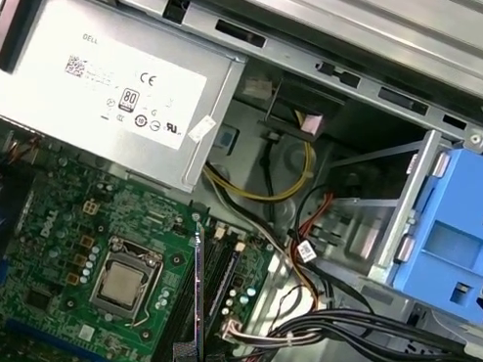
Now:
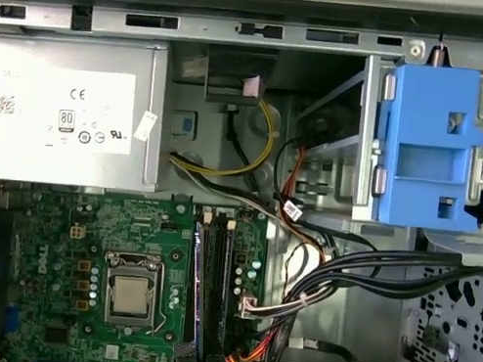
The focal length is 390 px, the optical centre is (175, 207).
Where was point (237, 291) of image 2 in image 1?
[225, 311]
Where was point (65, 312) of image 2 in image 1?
[53, 281]
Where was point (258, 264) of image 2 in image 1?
[253, 292]
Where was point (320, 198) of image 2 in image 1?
[330, 247]
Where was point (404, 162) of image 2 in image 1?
[433, 239]
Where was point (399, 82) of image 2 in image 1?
[451, 163]
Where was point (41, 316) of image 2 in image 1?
[29, 277]
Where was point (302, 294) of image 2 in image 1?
[289, 333]
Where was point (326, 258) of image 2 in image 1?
[319, 306]
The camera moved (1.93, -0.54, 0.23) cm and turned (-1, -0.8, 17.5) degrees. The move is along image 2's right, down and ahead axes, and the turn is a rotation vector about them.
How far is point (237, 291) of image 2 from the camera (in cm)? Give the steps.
Same point in image 1: (225, 311)
Lens distortion: small
Without the rotation = (225, 311) rotated by (1, 0.8, -17.5) degrees = (258, 283)
Disparity in x = 258 − 237 = 21 px
Pixels from centre = 258 − 175 = 83 px
Depth = (focal length × move right − pixels from centre × move ahead) / disparity = (390 × 1.93 − 83 × 0.23) / 21 = (752.7 − 19.09) / 21 = 733.61 / 21 = 34.9 cm
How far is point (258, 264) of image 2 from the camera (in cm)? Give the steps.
Same point in image 1: (253, 292)
Lens distortion: small
Without the rotation = (253, 292) rotated by (1, 0.8, -17.5) degrees = (279, 257)
Disparity in x = 279 − 258 = 21 px
Pixels from centre = 279 − 175 = 104 px
Depth = (focal length × move right − pixels from centre × move ahead) / disparity = (390 × 1.93 − 104 × 0.23) / 21 = (752.7 − 23.92) / 21 = 728.78 / 21 = 34.7 cm
